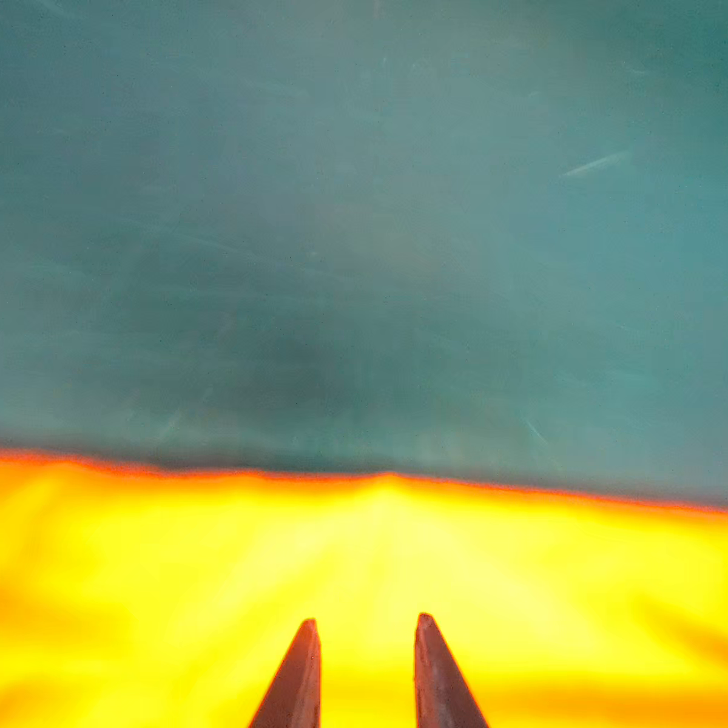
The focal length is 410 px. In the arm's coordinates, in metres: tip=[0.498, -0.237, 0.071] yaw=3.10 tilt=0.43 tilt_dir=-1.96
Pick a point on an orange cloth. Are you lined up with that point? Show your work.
Orange cloth: at (15, 589)
Where the gripper would land: (340, 525)
Error right in the image ≈ -0.106 m
Error up in the image ≈ -0.013 m
Image right, in the arm's axes = (cos(yaw), sin(yaw)) = (cos(3.10), sin(3.10)) = (-0.999, 0.042)
Image up, in the arm's axes = (-sin(yaw), cos(yaw)) = (-0.042, -0.999)
Move = error right × image right + error up × image up = -0.106 × (-0.999, 0.042) + (-0.013) × (-0.042, -0.999) = (0.106, 0.009) m
New position = tip + move = (0.498, -0.237) + (0.106, 0.009) = (0.604, -0.228) m
Distance to move = √(0.106² + 0.009²) = 0.106 m
Lined up (within 0.02 m)? 0.106 ≥ 0.02, so no
